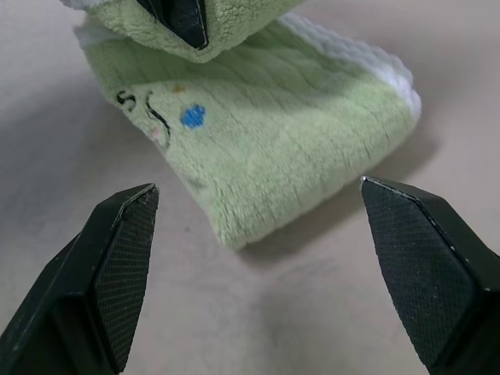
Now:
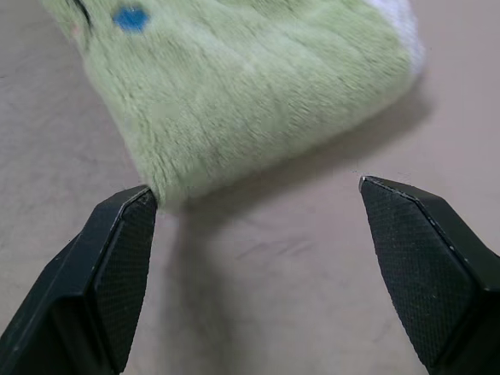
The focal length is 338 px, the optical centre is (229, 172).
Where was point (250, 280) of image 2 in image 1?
[291, 296]
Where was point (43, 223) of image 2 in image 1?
hidden
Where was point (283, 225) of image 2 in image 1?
[315, 251]
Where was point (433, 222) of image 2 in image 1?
on the gripper
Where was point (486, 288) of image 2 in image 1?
on the gripper
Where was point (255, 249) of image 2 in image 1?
[293, 270]
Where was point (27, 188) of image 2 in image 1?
hidden
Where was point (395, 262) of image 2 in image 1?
on the gripper
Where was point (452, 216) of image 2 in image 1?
on the gripper
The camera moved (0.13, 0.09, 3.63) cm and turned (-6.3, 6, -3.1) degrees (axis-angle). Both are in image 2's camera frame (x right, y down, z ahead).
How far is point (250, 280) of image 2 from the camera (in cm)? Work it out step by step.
In image 1: (291, 296)
Lens distortion: small
Corrected for the turn = (291, 296) rotated by (6.3, -6, 3.1) degrees = (248, 256)
Parallax in y = 256 − 280 = -24 px
Pixels from centre = 256 − 172 = 84 px
Depth = (focal length × move down − pixels from centre × move ahead) ÷ parallax = (338 × 0.09 − 84 × 3.63) ÷ (-24) = (30.42 − 304.92) ÷ (-24) = -274.5 ÷ (-24) = 11.4 cm
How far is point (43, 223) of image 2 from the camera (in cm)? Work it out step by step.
In image 1: hidden, so can't triangulate
Depth ≈ 12.2 cm
